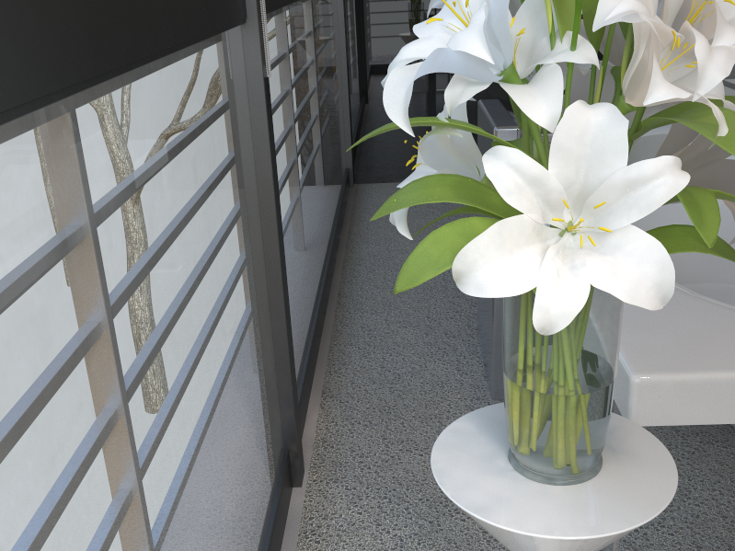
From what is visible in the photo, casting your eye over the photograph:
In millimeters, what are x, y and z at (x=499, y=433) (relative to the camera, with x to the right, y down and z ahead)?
(180, 215, 1101)

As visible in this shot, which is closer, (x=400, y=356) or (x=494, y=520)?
(x=494, y=520)

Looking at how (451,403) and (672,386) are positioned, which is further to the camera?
(451,403)

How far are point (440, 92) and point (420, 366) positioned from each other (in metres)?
2.15

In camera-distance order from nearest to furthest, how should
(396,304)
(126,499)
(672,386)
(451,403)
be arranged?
(672,386), (451,403), (396,304), (126,499)

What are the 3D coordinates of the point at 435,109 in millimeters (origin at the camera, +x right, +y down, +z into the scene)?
(345, -844, 4147)

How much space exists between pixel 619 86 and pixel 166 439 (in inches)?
39.9

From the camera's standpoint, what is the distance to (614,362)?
3.10ft

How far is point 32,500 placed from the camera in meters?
1.73

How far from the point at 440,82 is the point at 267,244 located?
2.71 m

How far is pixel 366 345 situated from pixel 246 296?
1.29ft

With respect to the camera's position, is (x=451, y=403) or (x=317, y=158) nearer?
(x=451, y=403)

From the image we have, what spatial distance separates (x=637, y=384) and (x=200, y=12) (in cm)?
81

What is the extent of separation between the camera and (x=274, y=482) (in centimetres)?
223

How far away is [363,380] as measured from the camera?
7.44ft

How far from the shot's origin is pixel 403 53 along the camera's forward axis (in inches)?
32.0

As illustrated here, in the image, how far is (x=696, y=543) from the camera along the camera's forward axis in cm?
158

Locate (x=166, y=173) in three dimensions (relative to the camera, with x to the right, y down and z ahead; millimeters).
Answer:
(-379, -192, 1542)

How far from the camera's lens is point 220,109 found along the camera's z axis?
8.30 feet

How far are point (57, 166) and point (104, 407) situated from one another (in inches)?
39.4

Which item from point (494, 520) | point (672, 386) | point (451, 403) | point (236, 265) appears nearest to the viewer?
point (494, 520)

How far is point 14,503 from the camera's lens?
71.6 inches

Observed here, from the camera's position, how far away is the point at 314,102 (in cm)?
384
